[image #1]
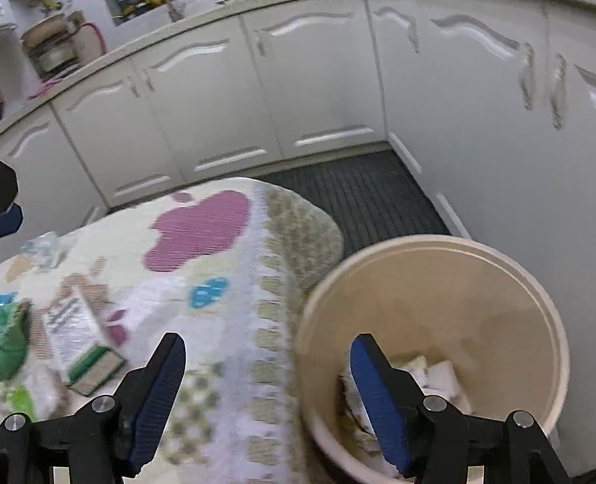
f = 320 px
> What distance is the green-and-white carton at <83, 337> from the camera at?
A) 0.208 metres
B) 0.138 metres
A
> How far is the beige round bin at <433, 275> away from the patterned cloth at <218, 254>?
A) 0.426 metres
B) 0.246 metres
B
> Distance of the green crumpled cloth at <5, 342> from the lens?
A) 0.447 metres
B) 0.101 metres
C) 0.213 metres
C
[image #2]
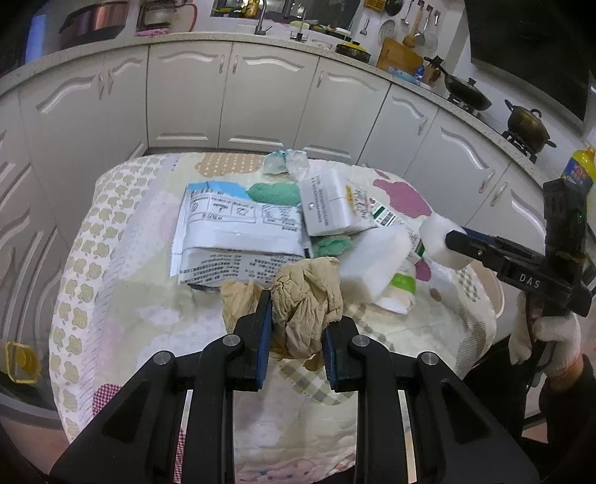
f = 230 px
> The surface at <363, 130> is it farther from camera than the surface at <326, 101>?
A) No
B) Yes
B
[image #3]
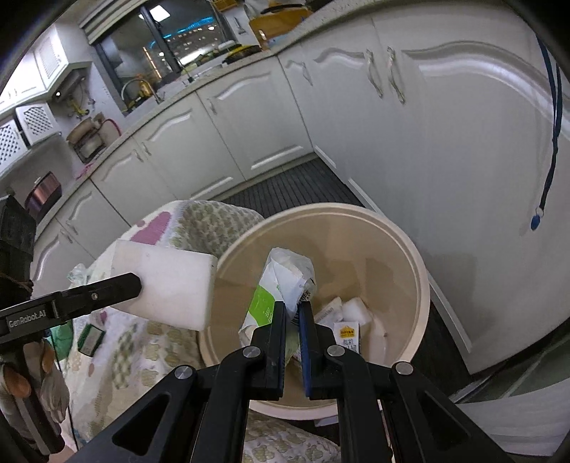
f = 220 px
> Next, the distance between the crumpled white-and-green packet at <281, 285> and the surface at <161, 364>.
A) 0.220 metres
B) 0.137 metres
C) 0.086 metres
B
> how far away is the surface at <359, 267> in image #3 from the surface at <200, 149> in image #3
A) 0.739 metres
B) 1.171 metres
B
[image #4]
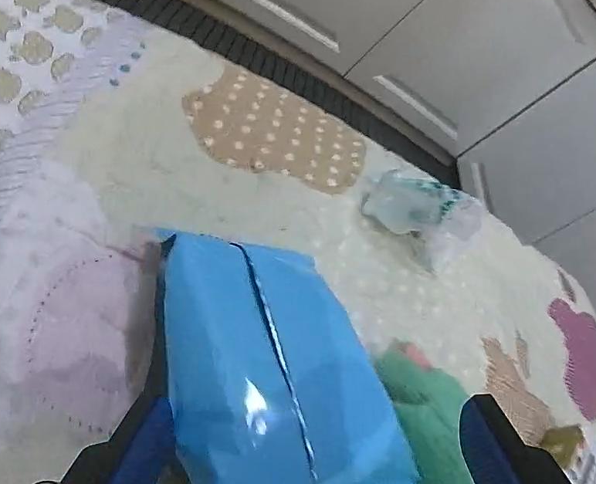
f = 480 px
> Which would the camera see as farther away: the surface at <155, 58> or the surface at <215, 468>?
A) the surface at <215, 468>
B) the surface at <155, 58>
B
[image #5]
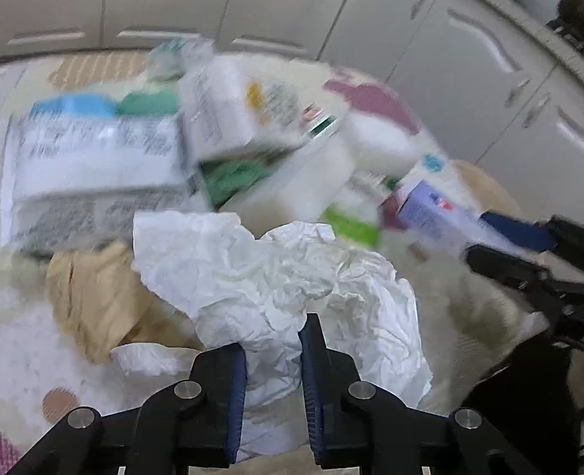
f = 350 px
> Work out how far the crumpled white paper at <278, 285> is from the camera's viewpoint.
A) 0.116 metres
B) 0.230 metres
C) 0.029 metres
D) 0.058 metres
A
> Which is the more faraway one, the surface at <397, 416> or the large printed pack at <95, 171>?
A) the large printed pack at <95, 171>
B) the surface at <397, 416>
A
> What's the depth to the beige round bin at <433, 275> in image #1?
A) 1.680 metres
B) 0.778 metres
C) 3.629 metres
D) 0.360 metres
D
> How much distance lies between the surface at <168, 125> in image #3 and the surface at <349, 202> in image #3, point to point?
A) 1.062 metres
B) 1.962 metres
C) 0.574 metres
A
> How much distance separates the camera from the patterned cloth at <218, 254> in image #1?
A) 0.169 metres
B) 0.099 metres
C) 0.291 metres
C
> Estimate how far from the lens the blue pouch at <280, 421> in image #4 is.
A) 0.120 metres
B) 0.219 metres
A
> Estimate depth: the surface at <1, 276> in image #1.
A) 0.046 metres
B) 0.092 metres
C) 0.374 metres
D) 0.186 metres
C
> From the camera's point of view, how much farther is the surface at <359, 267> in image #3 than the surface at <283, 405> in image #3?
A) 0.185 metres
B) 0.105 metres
A
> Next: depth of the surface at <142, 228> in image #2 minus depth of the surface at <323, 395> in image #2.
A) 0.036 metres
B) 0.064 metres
B
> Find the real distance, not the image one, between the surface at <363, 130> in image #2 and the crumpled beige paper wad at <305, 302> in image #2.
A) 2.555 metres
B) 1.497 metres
B
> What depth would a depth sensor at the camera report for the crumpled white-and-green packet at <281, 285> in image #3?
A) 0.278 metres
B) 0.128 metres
B
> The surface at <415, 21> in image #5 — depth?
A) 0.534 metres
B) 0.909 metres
B
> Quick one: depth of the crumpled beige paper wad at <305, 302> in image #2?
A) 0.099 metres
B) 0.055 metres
A
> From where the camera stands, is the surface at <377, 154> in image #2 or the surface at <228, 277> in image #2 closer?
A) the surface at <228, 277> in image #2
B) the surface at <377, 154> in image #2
A
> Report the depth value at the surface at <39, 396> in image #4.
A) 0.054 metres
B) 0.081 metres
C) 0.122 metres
C
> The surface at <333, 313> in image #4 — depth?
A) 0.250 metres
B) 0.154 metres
B
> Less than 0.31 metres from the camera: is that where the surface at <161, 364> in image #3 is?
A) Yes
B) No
A
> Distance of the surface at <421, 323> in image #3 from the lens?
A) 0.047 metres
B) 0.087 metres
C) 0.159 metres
C
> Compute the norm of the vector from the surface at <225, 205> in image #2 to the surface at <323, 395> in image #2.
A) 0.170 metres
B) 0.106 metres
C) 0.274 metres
A
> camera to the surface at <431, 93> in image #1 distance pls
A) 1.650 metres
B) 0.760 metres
B
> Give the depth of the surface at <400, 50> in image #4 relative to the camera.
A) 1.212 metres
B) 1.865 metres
A
